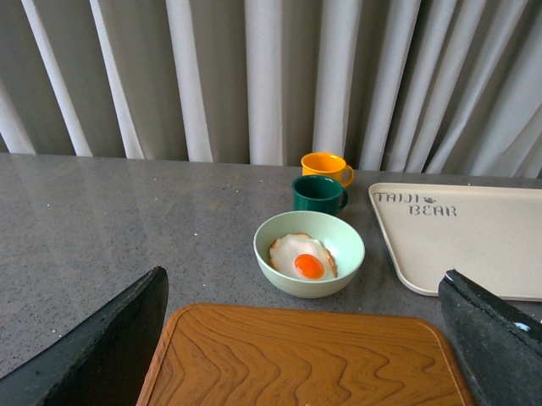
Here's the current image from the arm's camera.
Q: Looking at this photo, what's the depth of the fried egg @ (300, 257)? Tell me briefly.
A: 16.5 in, roughly.
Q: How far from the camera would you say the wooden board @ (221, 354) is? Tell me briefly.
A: Depth: 12.6 in.
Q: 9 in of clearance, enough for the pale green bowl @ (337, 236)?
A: yes
